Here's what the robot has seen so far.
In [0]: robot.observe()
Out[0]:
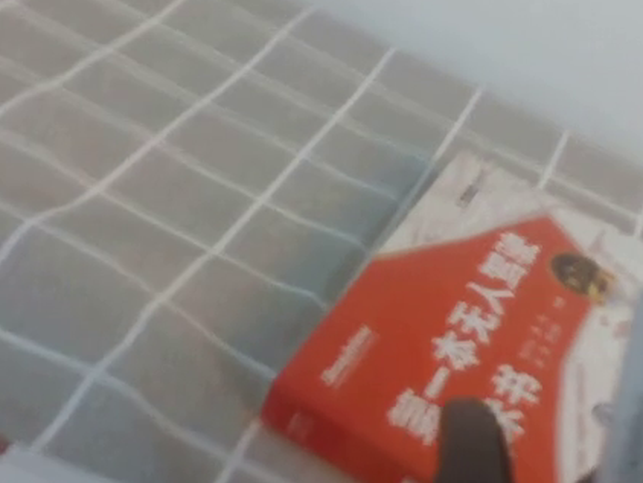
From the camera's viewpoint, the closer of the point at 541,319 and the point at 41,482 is the point at 41,482.
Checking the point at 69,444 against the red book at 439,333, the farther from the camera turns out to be the red book at 439,333.
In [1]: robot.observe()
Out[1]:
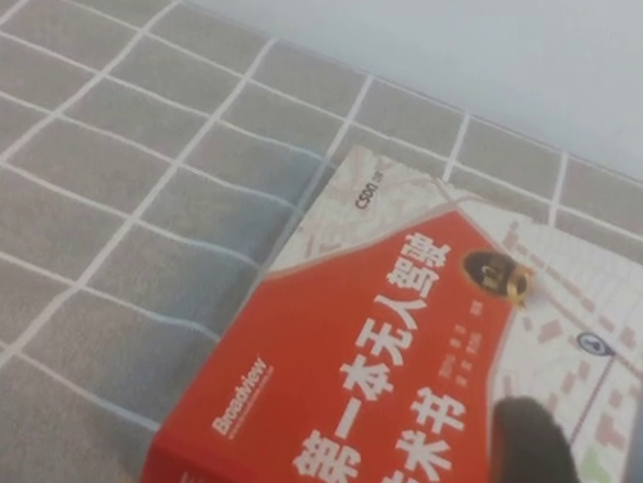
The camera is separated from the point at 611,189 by 43 centimetres.
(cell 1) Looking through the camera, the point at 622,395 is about 29 centimetres away.
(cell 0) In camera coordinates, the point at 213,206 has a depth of 34 centimetres.
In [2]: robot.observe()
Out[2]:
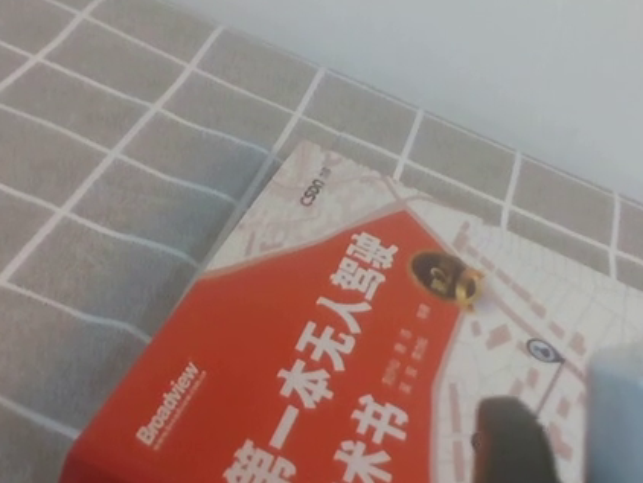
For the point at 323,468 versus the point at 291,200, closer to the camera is the point at 323,468.
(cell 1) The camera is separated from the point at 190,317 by 28 centimetres.
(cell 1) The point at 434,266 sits 31 centimetres from the camera.
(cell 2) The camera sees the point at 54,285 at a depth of 27 centimetres.
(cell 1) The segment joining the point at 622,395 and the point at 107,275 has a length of 17 centimetres.
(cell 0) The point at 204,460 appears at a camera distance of 25 centimetres.
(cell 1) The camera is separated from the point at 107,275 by 29 centimetres.
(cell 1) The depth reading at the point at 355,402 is 25 centimetres.
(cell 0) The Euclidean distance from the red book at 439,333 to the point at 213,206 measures 10 centimetres.
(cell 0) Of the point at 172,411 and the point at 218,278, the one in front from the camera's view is the point at 172,411.
